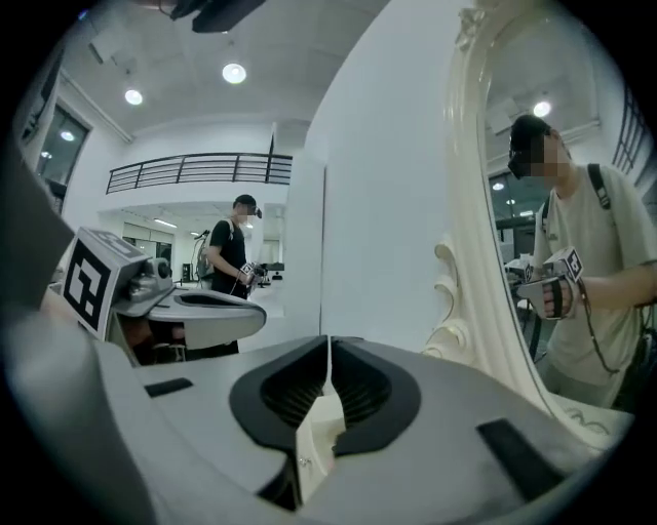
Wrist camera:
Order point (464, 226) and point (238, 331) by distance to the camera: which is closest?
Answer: Point (238, 331)
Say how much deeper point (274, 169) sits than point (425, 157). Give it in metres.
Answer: 2.986 m
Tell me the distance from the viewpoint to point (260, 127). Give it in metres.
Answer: 3.175 m
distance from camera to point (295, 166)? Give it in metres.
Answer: 1.014 m
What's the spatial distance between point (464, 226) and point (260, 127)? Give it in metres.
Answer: 4.994 m
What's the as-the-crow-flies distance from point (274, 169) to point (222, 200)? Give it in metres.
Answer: 1.381 m
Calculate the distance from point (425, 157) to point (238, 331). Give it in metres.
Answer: 0.407 m
